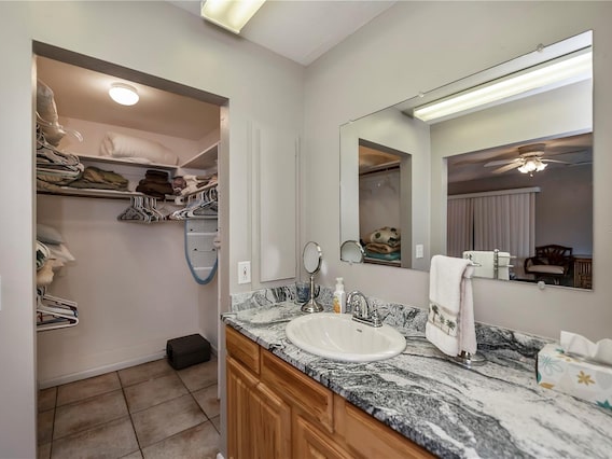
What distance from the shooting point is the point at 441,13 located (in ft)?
3.96

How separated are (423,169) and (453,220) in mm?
272

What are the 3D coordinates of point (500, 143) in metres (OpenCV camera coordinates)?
(0.73, -0.32, 1.07)

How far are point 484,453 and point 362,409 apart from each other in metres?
0.29

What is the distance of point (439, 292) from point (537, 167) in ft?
1.80

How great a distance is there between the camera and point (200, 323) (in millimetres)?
3132

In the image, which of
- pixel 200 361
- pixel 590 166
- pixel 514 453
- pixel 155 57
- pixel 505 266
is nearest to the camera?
pixel 514 453

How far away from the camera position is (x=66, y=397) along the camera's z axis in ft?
7.28

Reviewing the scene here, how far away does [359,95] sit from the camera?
1558 mm

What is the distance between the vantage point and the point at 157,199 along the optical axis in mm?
2691

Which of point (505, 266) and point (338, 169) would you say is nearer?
point (505, 266)

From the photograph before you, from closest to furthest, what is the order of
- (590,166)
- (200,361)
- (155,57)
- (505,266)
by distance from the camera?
(590,166) < (505,266) < (155,57) < (200,361)

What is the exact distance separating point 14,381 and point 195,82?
1467 mm

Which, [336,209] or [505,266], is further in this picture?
[336,209]

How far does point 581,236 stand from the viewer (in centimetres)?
90

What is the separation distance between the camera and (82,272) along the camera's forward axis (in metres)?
2.51

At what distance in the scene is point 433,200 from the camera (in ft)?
4.18

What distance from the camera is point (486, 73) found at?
1092 millimetres

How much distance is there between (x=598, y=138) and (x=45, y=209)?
3.40 metres

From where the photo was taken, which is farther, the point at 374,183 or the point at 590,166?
the point at 374,183

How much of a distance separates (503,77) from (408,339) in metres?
1.08

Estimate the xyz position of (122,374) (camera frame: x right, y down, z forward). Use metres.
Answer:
(-1.70, 1.34, 2.58)

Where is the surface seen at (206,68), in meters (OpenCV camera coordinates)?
(-0.53, -0.85, 1.48)
